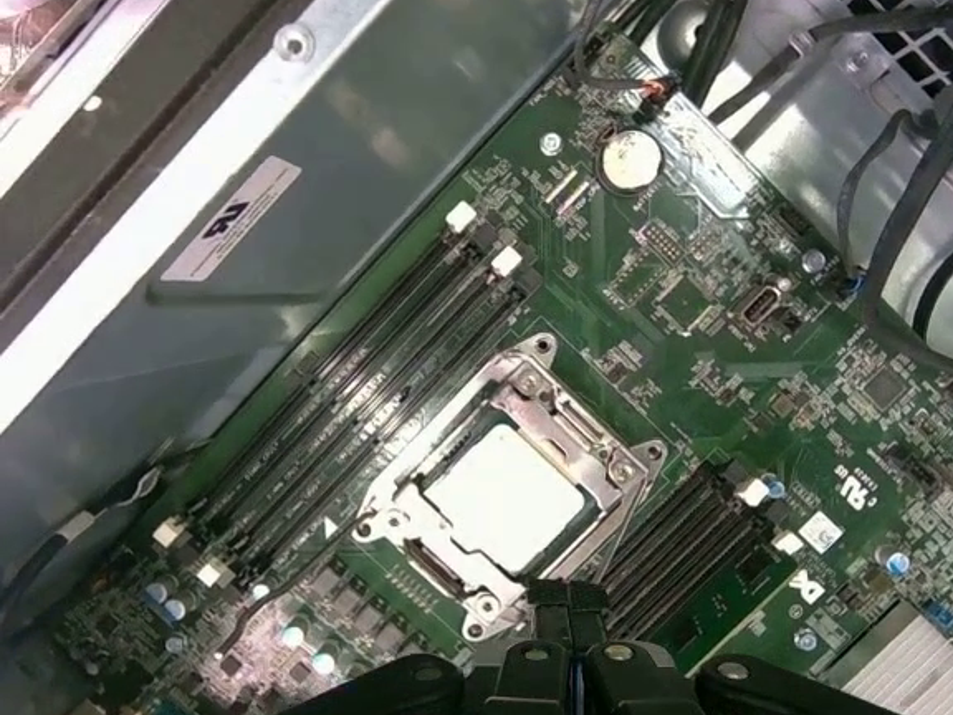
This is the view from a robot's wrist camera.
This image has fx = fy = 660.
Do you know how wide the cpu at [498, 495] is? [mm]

43 millimetres

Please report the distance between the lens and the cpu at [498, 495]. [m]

0.235 metres

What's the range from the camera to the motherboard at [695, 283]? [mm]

236 millimetres

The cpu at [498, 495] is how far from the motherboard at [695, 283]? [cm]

10.4 centimetres

